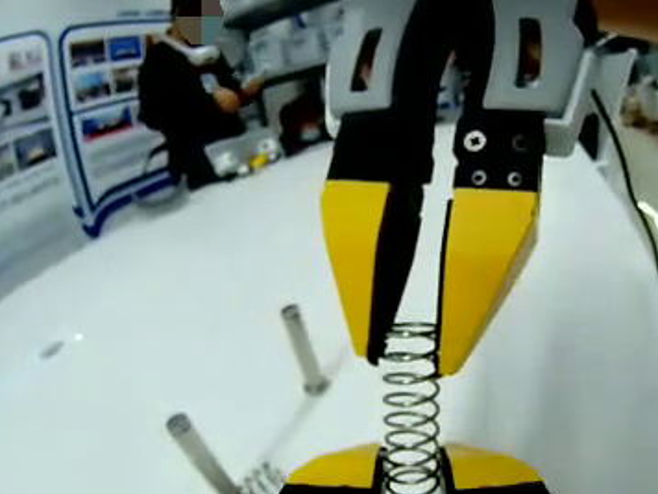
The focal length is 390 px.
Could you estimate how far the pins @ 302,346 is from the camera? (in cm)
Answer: The camera is 22.0 cm from the pins @ 302,346.
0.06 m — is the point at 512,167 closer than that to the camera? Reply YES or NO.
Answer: NO
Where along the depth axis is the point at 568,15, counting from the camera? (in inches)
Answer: Somewhere near 3.2 in.
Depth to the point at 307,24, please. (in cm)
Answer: Roughly 287.8 cm.
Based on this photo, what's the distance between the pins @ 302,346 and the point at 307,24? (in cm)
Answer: About 326.3 cm, straight-line.
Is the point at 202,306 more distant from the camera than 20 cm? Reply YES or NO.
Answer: YES
